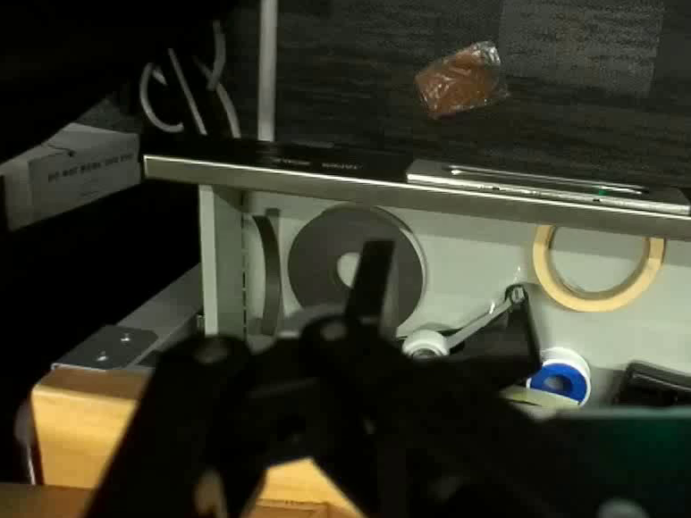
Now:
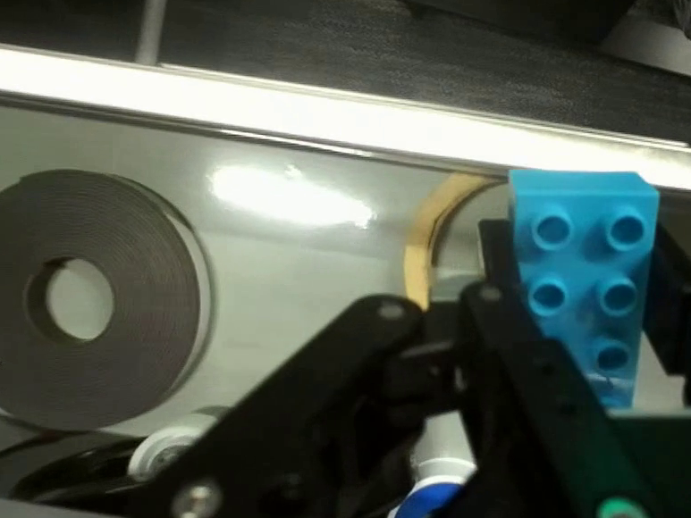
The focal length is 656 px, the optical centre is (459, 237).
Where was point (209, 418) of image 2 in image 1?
[437, 337]
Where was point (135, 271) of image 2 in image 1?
hidden
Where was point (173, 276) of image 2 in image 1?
[409, 260]
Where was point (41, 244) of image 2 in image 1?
[335, 243]
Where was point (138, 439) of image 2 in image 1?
[394, 342]
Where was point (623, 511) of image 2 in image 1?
on the gripper
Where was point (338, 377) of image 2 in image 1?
on the gripper
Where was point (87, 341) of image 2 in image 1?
hidden
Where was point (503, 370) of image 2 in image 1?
on the gripper
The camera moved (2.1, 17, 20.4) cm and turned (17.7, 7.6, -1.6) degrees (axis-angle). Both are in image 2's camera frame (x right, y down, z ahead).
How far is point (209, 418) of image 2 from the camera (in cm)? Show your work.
Same point in image 1: (437, 337)
Lens distortion: small
Corrected for the turn = (437, 337) rotated by (-17.7, -7.6, 1.6) degrees = (335, 564)
Parallax in y = 564 - 418 = 146 px
Pixels from centre = 564 - 237 = 327 px
Depth = (focal length × move down - pixels from centre × move ahead) / parallax = (656 × 17 - 327 × 20.4) / 146 = (11152 - 6670.8) / 146 = 4481.2 / 146 = 30.7 cm
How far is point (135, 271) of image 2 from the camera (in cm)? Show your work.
Same point in image 1: hidden, so can't triangulate
Depth by eye ≈ 32.4 cm
